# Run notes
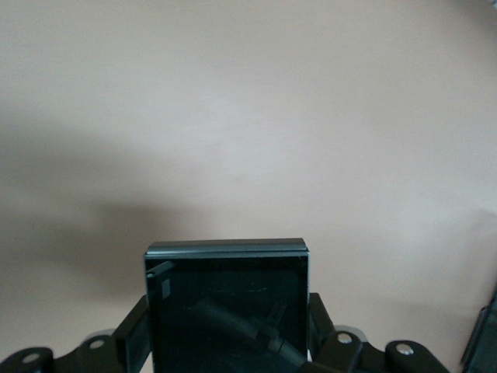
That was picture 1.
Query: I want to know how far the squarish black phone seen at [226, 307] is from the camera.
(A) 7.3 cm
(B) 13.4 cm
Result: (B) 13.4 cm
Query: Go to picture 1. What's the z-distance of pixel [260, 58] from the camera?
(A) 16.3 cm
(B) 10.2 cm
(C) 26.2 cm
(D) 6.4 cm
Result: (C) 26.2 cm
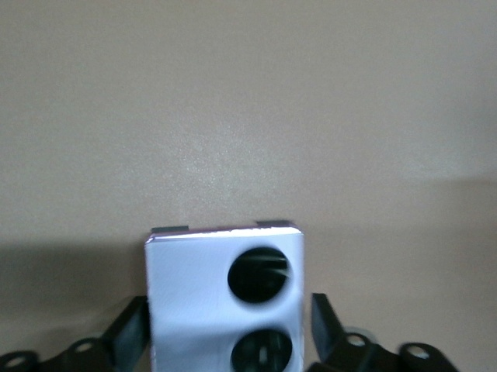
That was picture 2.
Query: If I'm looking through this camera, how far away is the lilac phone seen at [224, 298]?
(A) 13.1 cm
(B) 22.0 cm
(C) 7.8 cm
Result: (A) 13.1 cm
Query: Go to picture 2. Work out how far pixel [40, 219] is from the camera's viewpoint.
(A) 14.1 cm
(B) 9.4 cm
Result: (A) 14.1 cm
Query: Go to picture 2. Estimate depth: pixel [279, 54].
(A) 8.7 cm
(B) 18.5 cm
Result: (B) 18.5 cm
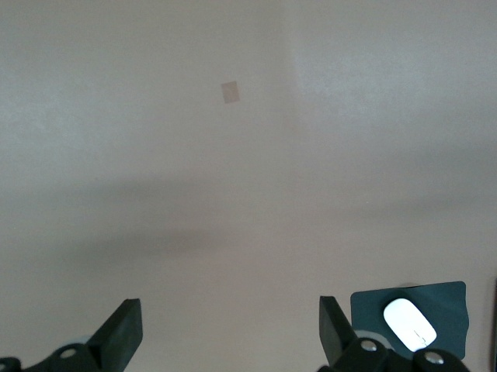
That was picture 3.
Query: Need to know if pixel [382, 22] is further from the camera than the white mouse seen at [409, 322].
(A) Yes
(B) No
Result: (B) No
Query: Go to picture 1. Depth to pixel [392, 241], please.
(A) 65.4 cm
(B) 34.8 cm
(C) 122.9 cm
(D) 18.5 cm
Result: (B) 34.8 cm
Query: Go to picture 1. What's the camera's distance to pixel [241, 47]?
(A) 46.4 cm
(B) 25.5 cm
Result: (B) 25.5 cm
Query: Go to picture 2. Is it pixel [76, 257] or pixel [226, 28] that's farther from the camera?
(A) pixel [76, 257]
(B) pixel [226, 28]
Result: (B) pixel [226, 28]
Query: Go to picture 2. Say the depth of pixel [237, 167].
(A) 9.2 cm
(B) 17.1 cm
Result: (B) 17.1 cm
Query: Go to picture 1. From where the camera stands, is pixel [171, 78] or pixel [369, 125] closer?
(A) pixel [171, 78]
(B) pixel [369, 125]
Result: (A) pixel [171, 78]
